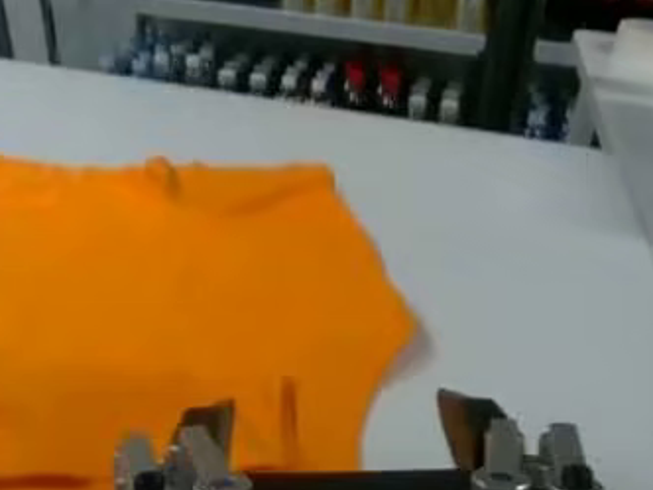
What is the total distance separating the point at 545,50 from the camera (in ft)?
4.25

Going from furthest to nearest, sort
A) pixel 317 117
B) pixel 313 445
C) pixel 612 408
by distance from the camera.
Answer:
pixel 317 117 → pixel 612 408 → pixel 313 445

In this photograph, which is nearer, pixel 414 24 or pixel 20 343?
pixel 20 343

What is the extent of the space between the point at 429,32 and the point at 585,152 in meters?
0.73

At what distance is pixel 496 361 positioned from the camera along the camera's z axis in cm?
38.0

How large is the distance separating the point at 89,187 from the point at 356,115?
29.5cm

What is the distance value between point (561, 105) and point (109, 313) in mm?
1270

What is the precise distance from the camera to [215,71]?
4.981 ft

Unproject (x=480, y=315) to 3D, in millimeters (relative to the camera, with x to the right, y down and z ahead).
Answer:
(99, 46, 417)

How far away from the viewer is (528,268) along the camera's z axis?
0.47 m

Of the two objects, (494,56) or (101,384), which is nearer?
(101,384)

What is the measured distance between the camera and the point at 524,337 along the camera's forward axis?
1.311 feet

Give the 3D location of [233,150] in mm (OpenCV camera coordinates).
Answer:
(-86, -86, 603)

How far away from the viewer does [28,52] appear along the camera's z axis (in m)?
2.17

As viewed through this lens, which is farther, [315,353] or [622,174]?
[622,174]

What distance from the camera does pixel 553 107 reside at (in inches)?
56.36

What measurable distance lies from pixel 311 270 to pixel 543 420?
17.7cm

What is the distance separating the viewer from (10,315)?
383mm

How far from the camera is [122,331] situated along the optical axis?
0.38 meters

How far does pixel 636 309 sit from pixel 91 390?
0.34m

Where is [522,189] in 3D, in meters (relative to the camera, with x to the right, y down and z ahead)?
(0.172, -0.048, 0.576)

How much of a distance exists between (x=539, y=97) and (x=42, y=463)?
135.6 cm

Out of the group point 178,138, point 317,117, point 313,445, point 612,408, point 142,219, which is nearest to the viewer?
point 313,445
